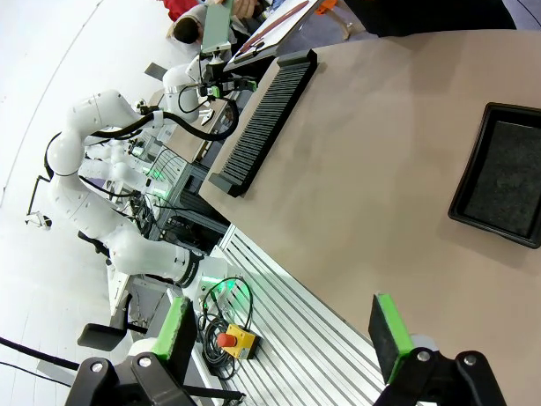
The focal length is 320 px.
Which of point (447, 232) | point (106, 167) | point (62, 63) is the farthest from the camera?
point (62, 63)

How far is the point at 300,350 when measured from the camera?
68.1 cm

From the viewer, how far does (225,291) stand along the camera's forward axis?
99.5cm

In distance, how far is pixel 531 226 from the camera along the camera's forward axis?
28.6cm

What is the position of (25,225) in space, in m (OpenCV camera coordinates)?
(-3.852, 0.330, 3.906)

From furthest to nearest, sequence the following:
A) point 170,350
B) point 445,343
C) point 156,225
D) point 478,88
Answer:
point 156,225 → point 478,88 → point 445,343 → point 170,350

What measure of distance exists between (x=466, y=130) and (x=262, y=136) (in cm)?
57.3

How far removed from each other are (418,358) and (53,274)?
464.6cm

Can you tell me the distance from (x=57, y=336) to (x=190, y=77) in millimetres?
3309

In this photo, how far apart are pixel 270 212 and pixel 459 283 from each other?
0.471 meters

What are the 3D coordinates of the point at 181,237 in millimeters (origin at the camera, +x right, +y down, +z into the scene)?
(-733, 279, 2516)

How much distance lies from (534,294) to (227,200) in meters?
0.810

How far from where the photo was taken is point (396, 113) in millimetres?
553

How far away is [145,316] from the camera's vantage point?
3430 mm

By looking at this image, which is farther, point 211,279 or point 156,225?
point 156,225

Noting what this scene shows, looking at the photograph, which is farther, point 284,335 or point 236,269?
point 236,269

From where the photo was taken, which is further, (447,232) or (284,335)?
(284,335)

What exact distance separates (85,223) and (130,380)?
0.829 m

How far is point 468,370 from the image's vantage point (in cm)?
7.8

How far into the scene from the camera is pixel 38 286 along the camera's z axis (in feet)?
10.230

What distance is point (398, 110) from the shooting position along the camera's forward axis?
1.810 feet

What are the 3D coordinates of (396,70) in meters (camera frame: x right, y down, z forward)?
(0.267, -0.285, 0.599)

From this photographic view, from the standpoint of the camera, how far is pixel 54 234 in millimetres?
4117
